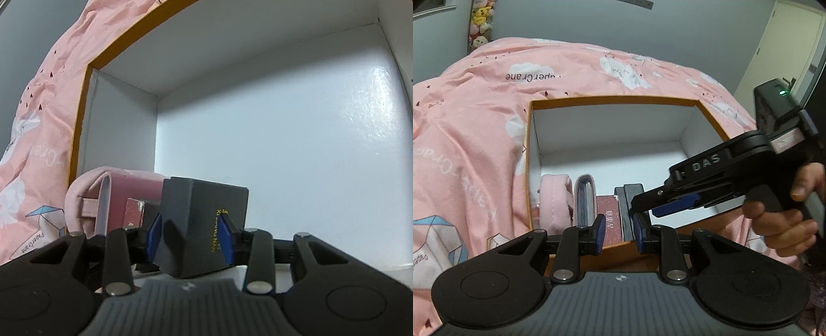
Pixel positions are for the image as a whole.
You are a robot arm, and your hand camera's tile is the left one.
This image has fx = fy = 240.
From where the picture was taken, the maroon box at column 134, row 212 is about 6.9 inches away.
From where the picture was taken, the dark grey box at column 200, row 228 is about 5.9 inches away.
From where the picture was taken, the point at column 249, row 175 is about 8.7 inches away.
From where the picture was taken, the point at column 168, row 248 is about 5.9 inches away.
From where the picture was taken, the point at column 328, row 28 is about 7.0 inches away.
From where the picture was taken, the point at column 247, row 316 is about 1.9 inches away.
